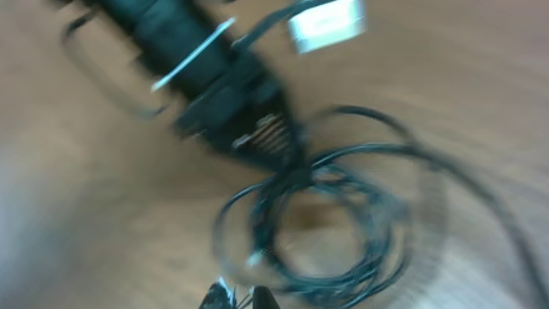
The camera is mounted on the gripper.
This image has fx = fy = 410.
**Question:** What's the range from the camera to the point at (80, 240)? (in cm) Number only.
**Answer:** 41.7

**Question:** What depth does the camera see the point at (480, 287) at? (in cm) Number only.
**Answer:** 32.0

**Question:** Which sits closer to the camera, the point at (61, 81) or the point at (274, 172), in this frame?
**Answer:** point at (274, 172)

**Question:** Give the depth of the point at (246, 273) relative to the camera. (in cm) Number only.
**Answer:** 36.2

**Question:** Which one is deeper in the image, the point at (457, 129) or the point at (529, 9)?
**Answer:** point at (529, 9)

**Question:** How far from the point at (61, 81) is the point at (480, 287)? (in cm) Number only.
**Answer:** 57.1

